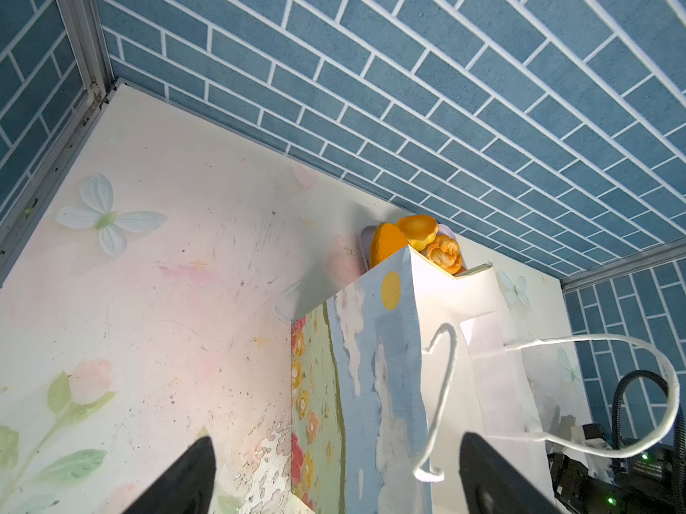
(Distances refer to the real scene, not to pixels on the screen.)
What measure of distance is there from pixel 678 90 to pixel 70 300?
0.841m

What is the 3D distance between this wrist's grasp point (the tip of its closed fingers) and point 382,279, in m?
0.170

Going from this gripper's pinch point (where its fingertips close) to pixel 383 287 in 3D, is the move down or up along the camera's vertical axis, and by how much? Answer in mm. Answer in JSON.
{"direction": "up", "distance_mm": 32}

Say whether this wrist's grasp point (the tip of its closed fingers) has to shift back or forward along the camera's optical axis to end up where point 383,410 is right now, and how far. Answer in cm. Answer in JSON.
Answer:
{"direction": "forward", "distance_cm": 13.3}

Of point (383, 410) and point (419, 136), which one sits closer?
point (383, 410)

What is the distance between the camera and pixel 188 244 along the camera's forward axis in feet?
1.378

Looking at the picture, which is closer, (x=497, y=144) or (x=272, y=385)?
(x=272, y=385)

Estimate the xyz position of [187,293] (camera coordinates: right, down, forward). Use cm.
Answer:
(-21.5, 4.9, 39.3)

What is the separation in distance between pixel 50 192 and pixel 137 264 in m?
0.142

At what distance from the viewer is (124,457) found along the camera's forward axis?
29.6 centimetres

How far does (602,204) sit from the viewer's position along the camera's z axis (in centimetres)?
63.0

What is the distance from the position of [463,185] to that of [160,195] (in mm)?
558

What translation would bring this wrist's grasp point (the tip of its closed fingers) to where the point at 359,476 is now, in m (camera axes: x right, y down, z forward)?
(0.017, 0.117, 0.144)

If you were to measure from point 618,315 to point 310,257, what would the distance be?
861 mm

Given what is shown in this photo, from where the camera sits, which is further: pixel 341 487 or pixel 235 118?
pixel 235 118

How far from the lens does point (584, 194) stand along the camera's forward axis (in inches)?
24.13

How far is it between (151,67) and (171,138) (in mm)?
110

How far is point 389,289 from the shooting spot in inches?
9.45

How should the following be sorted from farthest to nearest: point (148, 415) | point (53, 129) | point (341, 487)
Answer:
point (53, 129), point (148, 415), point (341, 487)

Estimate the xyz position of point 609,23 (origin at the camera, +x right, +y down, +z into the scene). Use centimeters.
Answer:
(32.1, -26.3, 38.0)

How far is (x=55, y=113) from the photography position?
0.431m

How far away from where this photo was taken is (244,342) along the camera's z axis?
402mm

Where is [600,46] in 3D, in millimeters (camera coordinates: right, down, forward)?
(331, -251, 400)

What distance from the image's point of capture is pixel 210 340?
383mm

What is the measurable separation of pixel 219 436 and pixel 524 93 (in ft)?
2.033

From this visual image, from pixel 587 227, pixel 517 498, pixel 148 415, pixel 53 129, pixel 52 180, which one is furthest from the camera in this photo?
pixel 587 227

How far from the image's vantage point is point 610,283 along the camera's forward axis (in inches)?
32.58
